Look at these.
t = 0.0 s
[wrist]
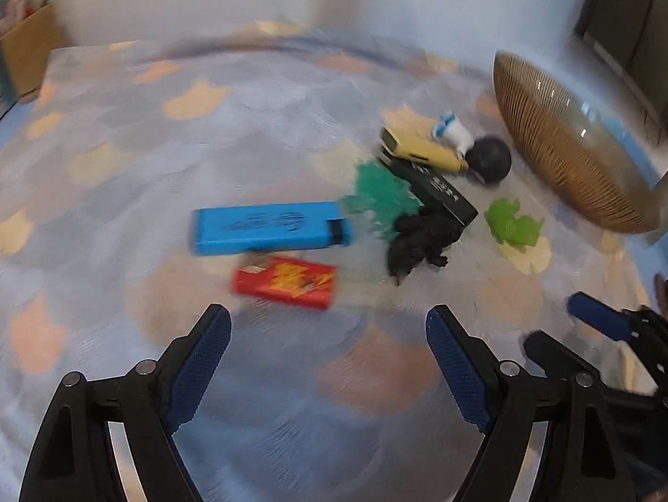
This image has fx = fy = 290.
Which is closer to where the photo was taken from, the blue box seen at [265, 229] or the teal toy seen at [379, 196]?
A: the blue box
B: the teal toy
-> A
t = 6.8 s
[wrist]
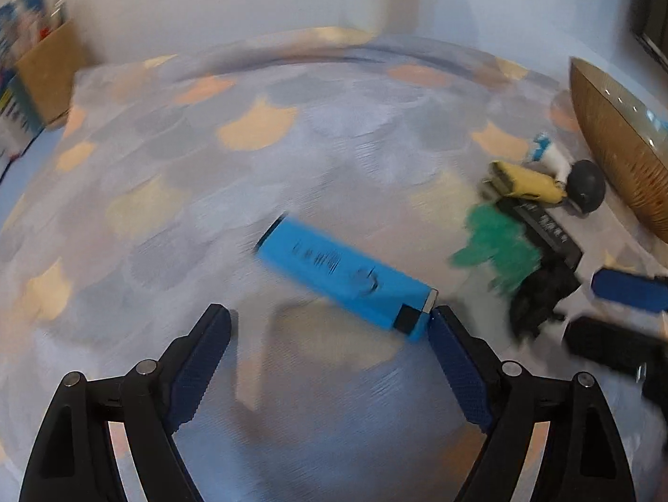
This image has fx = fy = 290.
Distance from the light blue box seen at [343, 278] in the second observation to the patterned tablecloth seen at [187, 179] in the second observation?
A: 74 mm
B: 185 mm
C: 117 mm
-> C
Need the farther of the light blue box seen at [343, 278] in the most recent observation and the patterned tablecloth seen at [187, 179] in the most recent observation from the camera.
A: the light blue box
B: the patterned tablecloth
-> B
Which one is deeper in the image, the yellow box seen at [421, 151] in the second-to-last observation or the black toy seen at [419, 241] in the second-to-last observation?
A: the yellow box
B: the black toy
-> A
